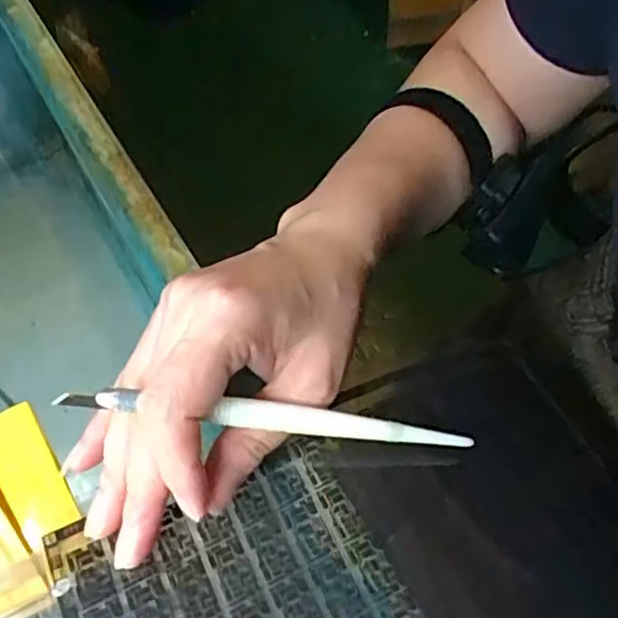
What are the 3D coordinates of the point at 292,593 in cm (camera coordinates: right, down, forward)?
(-0.6, 9.9, 22.5)

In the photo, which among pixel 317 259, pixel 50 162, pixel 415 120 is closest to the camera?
pixel 317 259

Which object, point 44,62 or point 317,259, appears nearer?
point 317,259

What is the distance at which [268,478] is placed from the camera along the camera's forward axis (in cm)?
24.6

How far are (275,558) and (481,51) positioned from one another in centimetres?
29.8

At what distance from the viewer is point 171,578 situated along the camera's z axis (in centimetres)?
22.7

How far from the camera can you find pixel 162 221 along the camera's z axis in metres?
0.319

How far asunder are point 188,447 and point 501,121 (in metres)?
0.256

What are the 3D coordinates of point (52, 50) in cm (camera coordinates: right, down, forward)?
(-15.8, -16.0, 39.9)

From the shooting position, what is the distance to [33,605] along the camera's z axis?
0.732ft

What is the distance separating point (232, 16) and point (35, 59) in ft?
4.487

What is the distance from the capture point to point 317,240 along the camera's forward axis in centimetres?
26.8

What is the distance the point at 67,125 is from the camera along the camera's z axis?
0.360m

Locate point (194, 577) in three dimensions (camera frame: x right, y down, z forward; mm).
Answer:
(-40, 94, 227)

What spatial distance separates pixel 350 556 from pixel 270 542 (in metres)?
0.029

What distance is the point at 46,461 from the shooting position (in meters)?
0.250

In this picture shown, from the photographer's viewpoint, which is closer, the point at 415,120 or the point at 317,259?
the point at 317,259

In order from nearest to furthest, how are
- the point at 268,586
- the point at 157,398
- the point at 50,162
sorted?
the point at 157,398 → the point at 268,586 → the point at 50,162

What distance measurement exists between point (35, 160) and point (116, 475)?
43.1 centimetres

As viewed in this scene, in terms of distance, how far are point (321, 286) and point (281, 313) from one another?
26 mm

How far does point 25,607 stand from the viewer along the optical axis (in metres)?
0.223

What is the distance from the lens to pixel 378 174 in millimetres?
299

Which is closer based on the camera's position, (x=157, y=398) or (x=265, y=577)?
(x=157, y=398)
